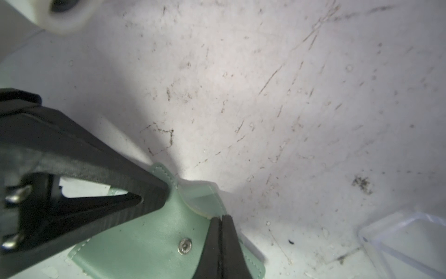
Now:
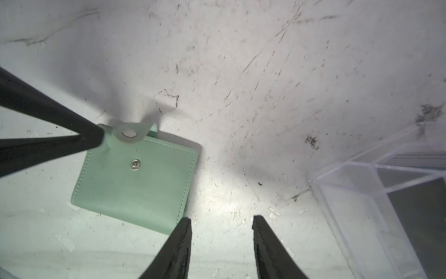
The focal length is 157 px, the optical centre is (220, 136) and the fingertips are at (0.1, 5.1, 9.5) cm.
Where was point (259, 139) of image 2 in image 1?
[287, 183]
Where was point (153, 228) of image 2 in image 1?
out of view
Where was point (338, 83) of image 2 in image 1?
[398, 101]
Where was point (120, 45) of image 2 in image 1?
[91, 67]
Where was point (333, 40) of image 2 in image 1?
[387, 41]
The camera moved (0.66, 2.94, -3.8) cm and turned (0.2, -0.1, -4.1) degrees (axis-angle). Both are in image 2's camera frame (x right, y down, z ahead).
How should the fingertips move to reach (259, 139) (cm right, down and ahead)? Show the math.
Match in image 1: (287, 183)
Lens distortion: small
Without the rotation = (287, 183) rotated by (-0.2, 0.1, 4.1) degrees = (284, 188)
Shift in y = 188 - 139 = 49 px
Pixels from centre = 188 - 136 = 52 px
Depth = (focal length × move down - pixels from centre × move ahead) / shift = (157 × 2.94 - 52 × (-3.8)) / 49 = (461.58 - (-197.6)) / 49 = 659.18 / 49 = 13.5 cm
Right of the camera = (x - centre x) × depth / focal length = (259 - 220) × 13.5 / 157 = 3.4 cm
Down from the camera = (y - centre y) × depth / focal length = (139 - 136) × 13.5 / 157 = 0.3 cm
From the fingertips = (right, down, depth) - fingertips = (3.4, 0.3, 13.5) - (0.1, 5.1, 9.5) = (3.3, -4.8, 4.0) cm
Between the fingers? no
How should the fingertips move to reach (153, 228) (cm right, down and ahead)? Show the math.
Match in image 1: out of view, so can't triangulate
Depth ≈ 15.0 cm
Right of the camera ≈ -6.4 cm
Down from the camera ≈ 8.2 cm
From the fingertips = (right, down, depth) - fingertips = (-6.4, 8.2, 15.0) - (0.1, 5.1, 9.5) = (-6.5, 3.1, 5.5) cm
Between the fingers? no
